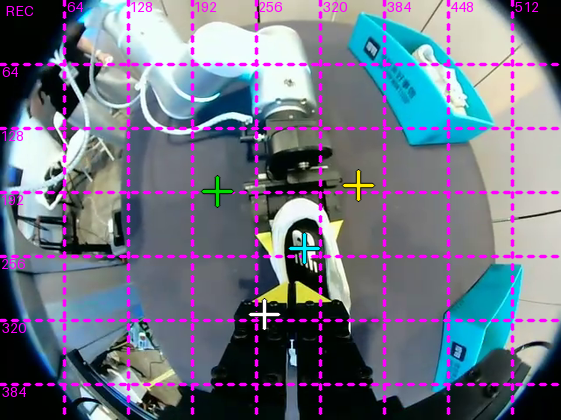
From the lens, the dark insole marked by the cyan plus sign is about 24.8 centimetres away.
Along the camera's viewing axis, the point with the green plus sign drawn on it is 28.9 centimetres out.
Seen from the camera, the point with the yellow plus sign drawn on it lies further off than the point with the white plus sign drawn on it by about 22.8 centimetres.
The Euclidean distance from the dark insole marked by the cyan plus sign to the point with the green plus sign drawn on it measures 17.1 centimetres.
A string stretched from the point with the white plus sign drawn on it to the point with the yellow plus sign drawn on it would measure 28.0 centimetres.
